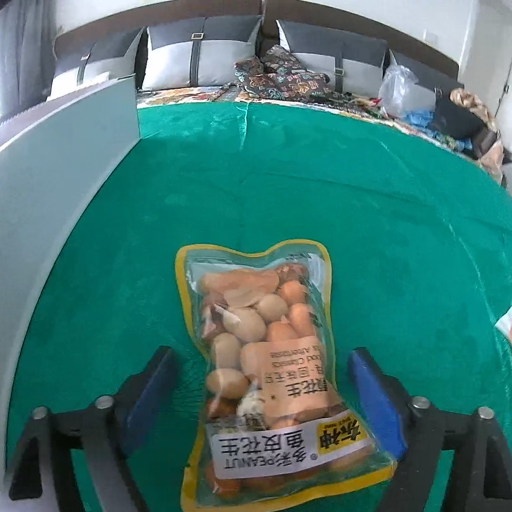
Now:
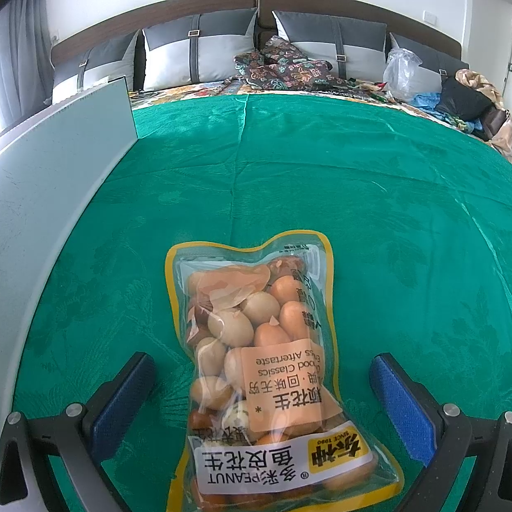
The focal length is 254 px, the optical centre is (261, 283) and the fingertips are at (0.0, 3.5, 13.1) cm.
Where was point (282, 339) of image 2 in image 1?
[292, 335]
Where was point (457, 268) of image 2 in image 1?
[442, 282]
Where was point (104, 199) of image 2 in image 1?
[108, 196]
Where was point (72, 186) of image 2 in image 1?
[77, 181]
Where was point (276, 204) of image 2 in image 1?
[279, 213]
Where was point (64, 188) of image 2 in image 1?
[70, 183]
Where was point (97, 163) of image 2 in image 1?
[101, 160]
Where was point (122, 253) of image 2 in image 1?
[129, 250]
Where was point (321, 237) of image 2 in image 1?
[320, 247]
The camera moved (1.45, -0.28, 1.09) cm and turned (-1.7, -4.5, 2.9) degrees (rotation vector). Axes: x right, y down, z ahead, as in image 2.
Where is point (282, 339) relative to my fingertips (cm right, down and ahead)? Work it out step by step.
Same point in image 1: (292, 335)
Lens distortion: small
Corrected for the turn = (292, 335) rotated by (1.7, 4.5, -2.9) degrees = (315, 326)
Disparity in x = 315 − 282 = 33 px
Pixels from centre = 315 − 261 = 54 px
Depth = (focal length × move right − pixels from centre × move ahead) ÷ disparity = (254 × 1.45 − 54 × 1.09) ÷ 33 = (368.3 − 58.86) ÷ 33 = 309.44 ÷ 33 = 9.4 cm
Right of the camera = (x − centre x) × depth ÷ focal length = (282 − 261) × 9.4 ÷ 254 = 0.8 cm
Down from the camera = (y − centre y) × depth ÷ focal length = (339 − 283) × 9.4 ÷ 254 = 2.1 cm
Offset = (right, down, depth) − fingertips = (0.8, 2.1, 9.4) − (0.0, 3.5, 13.1) = (0.8, -1.4, -3.7) cm
Between the fingers? no
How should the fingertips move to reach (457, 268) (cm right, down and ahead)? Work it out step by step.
Same point in image 1: (442, 282)
Lens distortion: too large to triangulate
Estimated depth ≈ 14.4 cm
Right of the camera ≈ 14.3 cm
Down from the camera ≈ -1.1 cm
Offset = (right, down, depth) − fingertips = (14.3, -1.1, 14.4) − (0.0, 3.5, 13.1) = (14.3, -4.6, 1.3) cm
Between the fingers? no
